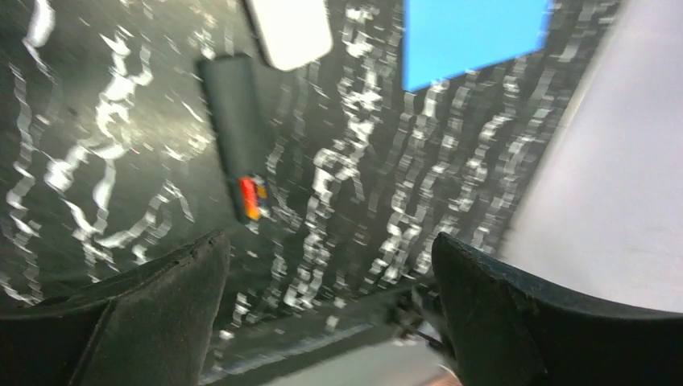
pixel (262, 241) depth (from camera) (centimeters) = 36.0
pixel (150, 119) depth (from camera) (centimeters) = 24.8
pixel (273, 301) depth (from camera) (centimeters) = 41.0
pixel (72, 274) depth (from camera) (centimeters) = 26.5
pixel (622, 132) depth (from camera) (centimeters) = 63.9
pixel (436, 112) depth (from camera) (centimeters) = 42.3
